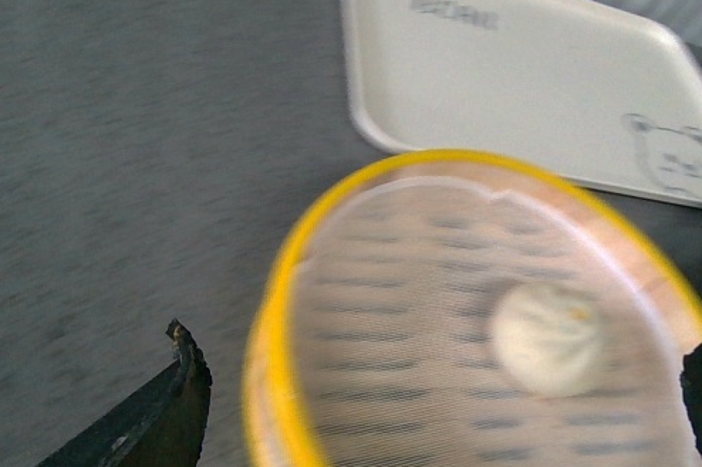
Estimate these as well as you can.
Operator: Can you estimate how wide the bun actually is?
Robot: 0.053 metres
